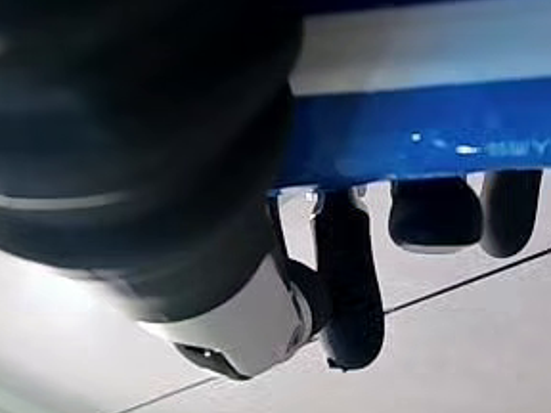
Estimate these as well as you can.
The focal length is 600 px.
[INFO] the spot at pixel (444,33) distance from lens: 76 mm
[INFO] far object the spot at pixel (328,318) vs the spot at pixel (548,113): the spot at pixel (328,318)
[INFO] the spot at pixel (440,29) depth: 76 mm
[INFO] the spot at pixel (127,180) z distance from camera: 71 mm
